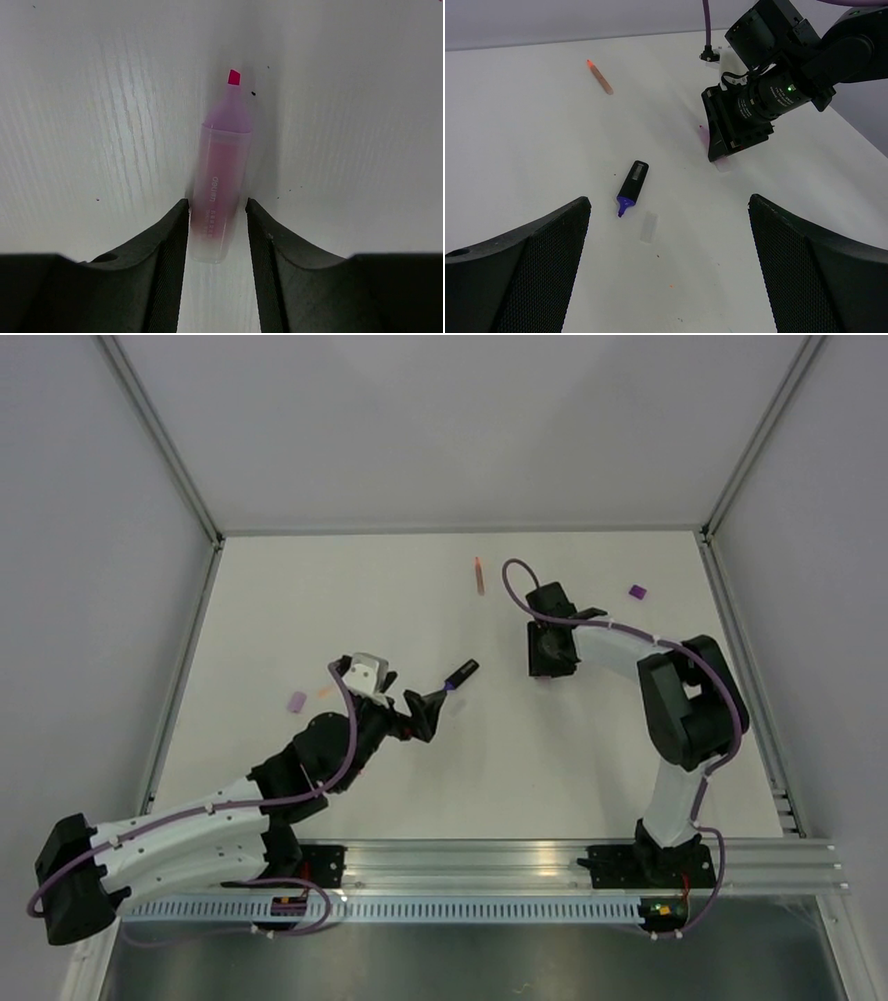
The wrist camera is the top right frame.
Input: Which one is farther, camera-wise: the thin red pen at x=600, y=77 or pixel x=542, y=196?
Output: the thin red pen at x=600, y=77
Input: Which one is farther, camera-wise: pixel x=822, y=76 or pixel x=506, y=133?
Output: pixel x=506, y=133
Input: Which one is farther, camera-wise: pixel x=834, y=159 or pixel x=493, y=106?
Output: pixel x=834, y=159
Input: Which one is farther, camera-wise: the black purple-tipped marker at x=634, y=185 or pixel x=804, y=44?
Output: the black purple-tipped marker at x=634, y=185
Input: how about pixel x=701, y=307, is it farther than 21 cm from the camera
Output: yes
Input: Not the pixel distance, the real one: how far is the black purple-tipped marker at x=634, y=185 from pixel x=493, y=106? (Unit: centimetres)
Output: 27.1 cm
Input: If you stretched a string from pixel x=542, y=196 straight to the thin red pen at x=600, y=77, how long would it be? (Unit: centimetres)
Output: 27.1 cm
